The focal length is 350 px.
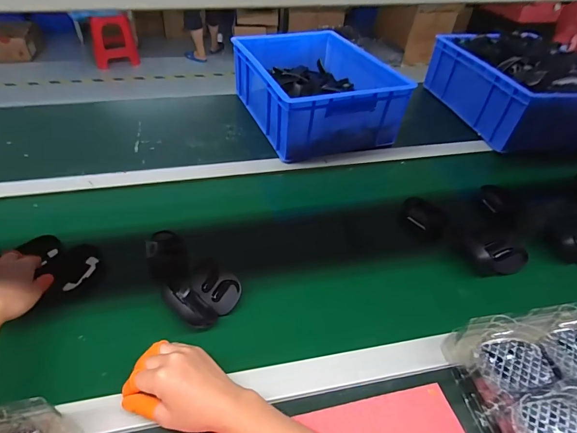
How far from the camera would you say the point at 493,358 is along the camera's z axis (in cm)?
45.8

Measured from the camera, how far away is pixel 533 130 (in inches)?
34.79

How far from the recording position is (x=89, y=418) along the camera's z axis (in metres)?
0.375

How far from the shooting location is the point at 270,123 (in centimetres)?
80.4

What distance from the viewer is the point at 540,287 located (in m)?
0.659

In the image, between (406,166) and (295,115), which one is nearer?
(295,115)

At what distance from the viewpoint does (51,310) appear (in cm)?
46.9

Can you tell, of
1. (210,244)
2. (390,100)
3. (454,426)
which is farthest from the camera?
(390,100)

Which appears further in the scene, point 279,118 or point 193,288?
point 279,118

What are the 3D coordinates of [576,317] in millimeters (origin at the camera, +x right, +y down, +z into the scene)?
(382, 135, 508)

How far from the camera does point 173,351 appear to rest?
38.8cm

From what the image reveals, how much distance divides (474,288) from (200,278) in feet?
1.635

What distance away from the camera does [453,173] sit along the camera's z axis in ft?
2.937

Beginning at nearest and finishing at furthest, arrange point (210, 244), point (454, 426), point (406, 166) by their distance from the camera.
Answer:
point (454, 426) < point (210, 244) < point (406, 166)

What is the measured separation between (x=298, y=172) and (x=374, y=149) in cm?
19.3

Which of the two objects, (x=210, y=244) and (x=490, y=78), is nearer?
(x=210, y=244)

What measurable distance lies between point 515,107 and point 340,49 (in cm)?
45.1

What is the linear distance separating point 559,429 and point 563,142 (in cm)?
71.6

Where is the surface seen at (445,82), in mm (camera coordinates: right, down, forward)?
(435, -377, 1036)

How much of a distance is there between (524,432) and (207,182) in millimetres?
642

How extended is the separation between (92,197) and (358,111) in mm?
570

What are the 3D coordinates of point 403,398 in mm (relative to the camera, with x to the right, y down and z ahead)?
(135, 215, 433)

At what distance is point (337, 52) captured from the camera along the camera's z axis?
100.6 centimetres
